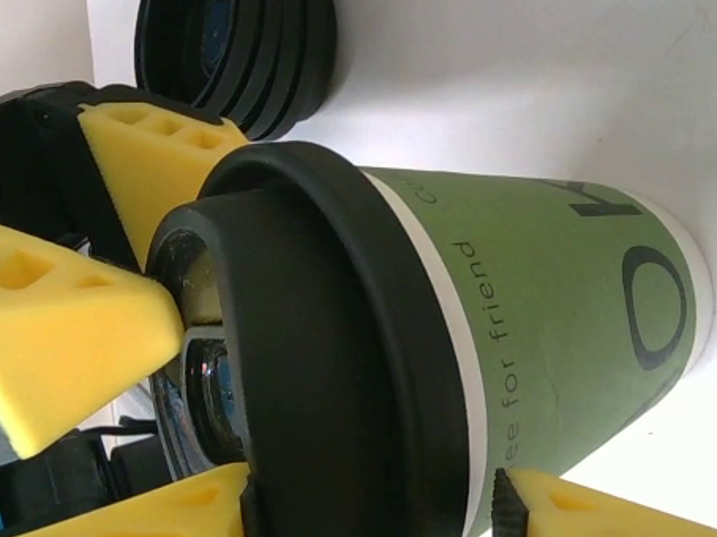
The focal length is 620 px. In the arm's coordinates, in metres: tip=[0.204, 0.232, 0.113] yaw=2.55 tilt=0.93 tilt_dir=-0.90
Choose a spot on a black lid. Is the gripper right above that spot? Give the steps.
Black lid: at (337, 400)
Where the gripper would land: (389, 495)
Error right in the picture ≈ -0.002 m
Error up in the picture ≈ 0.017 m
Picture right, in the arm's axes = (cos(yaw), sin(yaw)) = (cos(2.55), sin(2.55)) = (-0.830, 0.558)
Picture up, in the arm's axes = (-sin(yaw), cos(yaw)) = (-0.558, -0.830)
Move = error right × picture right + error up × picture up = -0.002 × (-0.830, 0.558) + 0.017 × (-0.558, -0.830) = (-0.008, -0.015) m
Target = tip + move = (0.204, 0.232) + (-0.008, -0.015) = (0.196, 0.217) m
Length of the move = √((-0.008)² + (-0.015)²) = 0.017 m
Lined up (within 0.02 m)? 0.017 < 0.02, so yes
